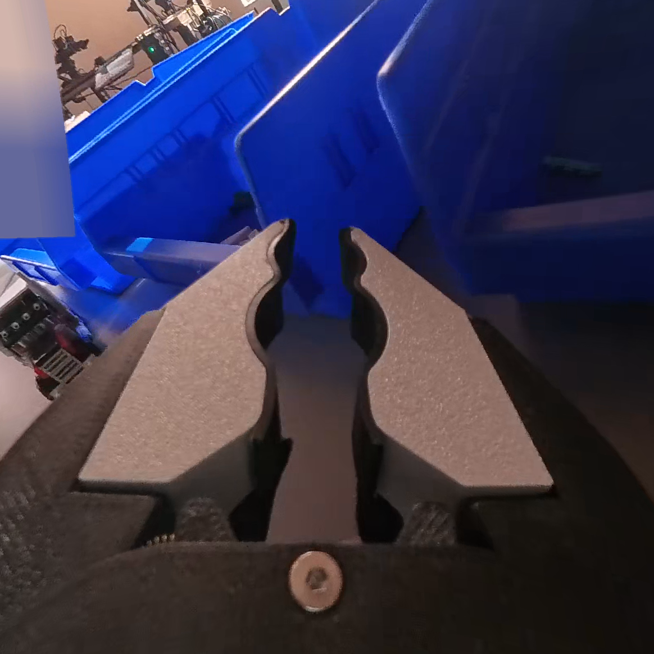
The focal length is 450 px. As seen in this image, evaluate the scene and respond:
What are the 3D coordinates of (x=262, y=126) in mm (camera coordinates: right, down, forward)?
(-23, -69, 147)

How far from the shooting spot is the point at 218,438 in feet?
0.24

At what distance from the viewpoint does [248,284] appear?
103 mm

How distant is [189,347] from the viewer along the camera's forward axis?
0.285 ft

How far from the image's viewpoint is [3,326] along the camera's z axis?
28.6cm

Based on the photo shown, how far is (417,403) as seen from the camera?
7.9cm

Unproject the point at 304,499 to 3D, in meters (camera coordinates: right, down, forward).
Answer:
(-0.008, 0.059, 0.170)

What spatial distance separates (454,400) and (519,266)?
7.8cm

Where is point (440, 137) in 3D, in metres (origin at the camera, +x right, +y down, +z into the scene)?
(0.036, -0.061, 0.139)

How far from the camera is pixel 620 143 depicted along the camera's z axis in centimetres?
20.2

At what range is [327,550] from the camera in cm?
5.7

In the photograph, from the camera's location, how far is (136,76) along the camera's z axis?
2.81m

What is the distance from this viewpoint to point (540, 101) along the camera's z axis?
0.720ft
